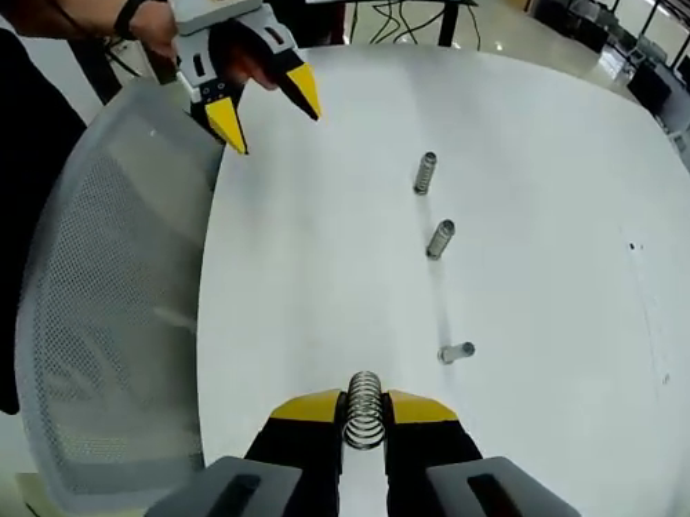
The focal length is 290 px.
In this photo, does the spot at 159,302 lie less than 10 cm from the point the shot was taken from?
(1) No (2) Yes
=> 1
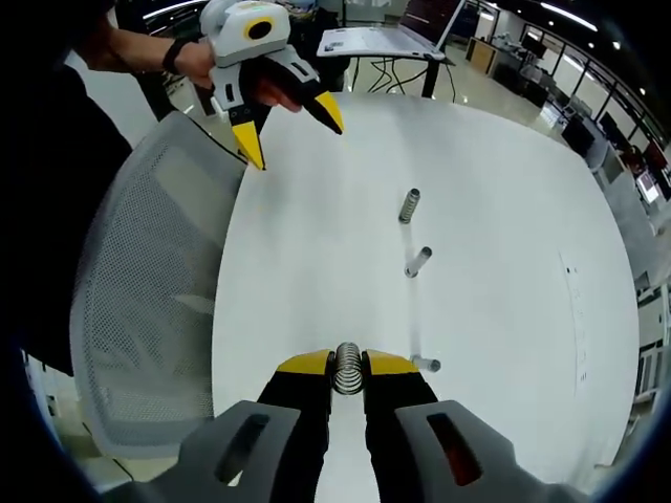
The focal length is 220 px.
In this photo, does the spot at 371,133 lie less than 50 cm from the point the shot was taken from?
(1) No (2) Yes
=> 2
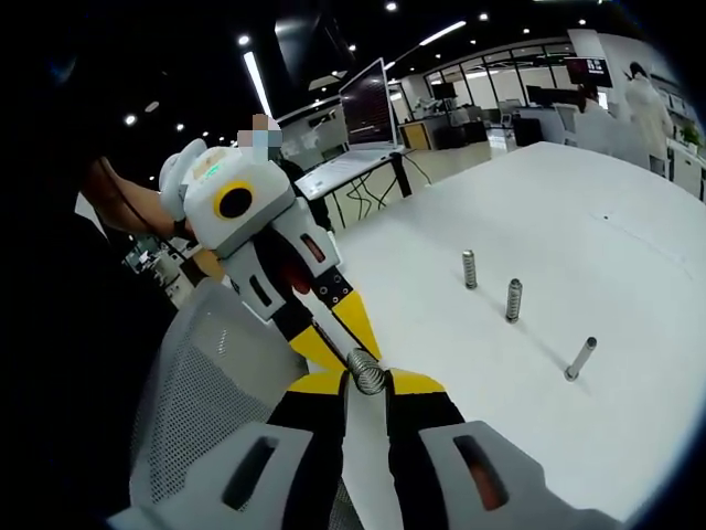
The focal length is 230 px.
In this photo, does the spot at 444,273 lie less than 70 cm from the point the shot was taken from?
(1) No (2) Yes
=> 2
